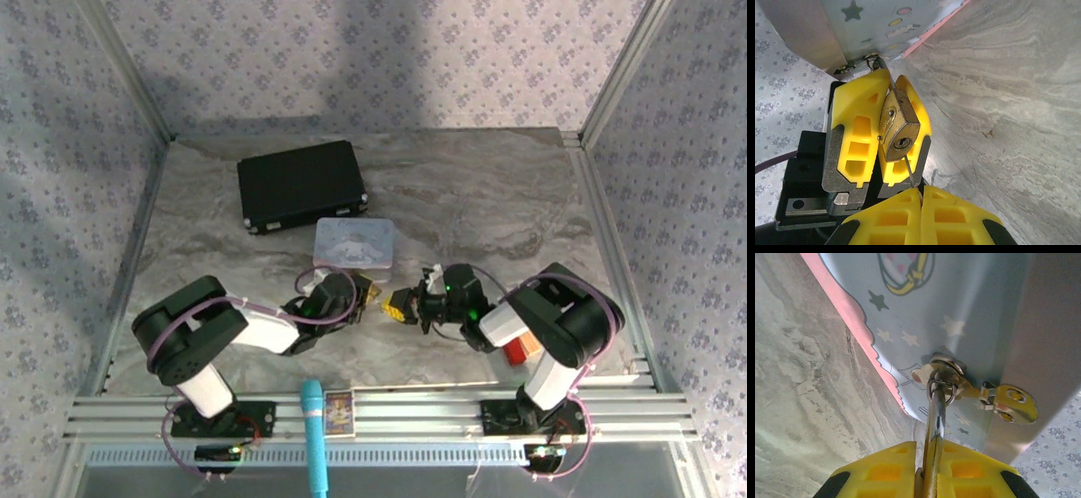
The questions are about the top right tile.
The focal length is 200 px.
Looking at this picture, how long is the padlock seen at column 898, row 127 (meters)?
0.037 meters.
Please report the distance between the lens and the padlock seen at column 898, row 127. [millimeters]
91 millimeters.
